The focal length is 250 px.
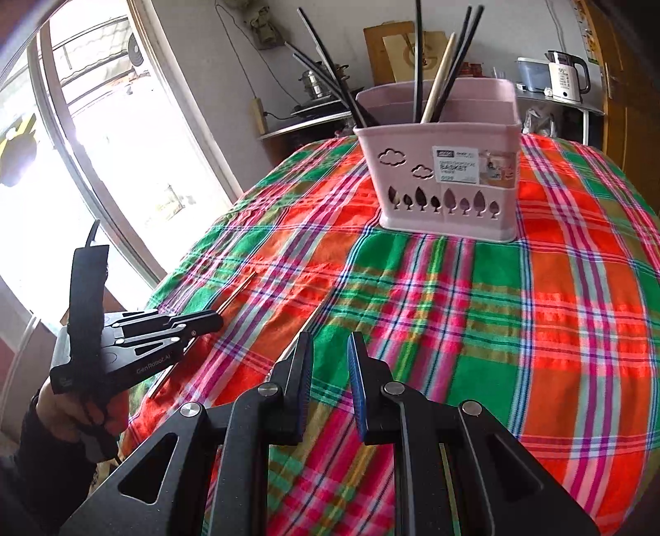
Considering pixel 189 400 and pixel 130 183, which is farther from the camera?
pixel 130 183

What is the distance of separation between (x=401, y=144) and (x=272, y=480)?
26.9 cm

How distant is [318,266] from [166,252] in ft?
4.239

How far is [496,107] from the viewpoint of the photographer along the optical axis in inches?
5.72

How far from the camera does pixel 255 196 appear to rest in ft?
1.510

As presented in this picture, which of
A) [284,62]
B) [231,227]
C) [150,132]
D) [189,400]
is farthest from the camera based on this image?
[284,62]

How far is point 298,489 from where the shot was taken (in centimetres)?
11.5

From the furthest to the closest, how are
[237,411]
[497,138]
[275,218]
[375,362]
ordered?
[275,218]
[497,138]
[375,362]
[237,411]

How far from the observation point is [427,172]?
194 millimetres

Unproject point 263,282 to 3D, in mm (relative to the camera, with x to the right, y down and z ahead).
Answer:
(-69, 6, 264)

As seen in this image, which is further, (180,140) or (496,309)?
(180,140)

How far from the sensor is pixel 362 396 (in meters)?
0.078

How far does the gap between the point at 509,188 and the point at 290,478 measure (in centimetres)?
26.6

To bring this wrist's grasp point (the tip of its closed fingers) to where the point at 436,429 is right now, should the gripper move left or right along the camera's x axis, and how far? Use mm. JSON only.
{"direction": "right", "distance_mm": 31}

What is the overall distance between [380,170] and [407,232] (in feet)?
0.227

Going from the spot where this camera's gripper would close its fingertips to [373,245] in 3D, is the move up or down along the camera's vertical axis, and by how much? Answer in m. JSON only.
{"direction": "up", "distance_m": 0.066}

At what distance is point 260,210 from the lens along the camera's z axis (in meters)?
0.392

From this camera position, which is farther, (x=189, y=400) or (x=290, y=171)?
(x=290, y=171)

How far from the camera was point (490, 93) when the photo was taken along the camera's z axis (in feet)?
0.538

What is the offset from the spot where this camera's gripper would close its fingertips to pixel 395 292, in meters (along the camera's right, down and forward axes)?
(0.053, -0.024, 0.070)

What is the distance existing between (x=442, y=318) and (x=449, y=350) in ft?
0.086

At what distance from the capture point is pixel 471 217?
0.202 metres

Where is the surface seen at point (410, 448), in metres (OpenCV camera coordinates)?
(0.021, 0.044, 0.052)

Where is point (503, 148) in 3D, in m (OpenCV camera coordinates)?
(0.131, -0.096, 0.138)

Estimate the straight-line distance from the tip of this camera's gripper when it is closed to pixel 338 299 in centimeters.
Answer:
8.7

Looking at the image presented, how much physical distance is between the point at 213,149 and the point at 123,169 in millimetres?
586

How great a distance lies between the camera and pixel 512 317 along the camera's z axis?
0.473 feet
